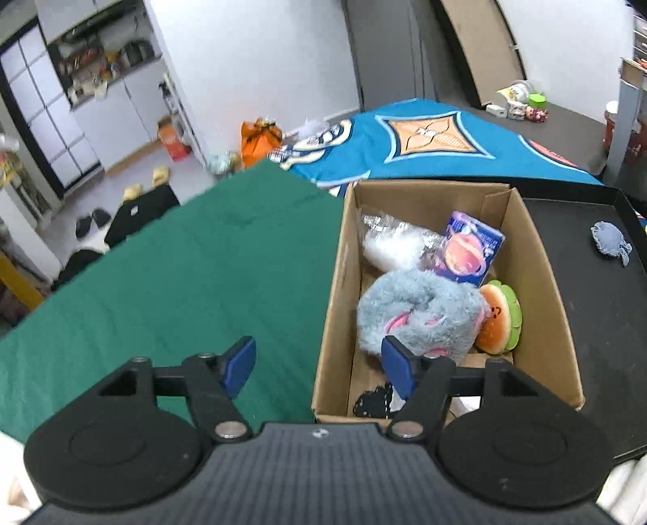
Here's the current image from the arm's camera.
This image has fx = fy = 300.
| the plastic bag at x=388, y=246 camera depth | 0.255 metres |
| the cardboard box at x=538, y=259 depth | 0.175 metres |
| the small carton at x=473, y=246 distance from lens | 0.226 metres |
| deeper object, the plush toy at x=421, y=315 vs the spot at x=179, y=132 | the spot at x=179, y=132 |
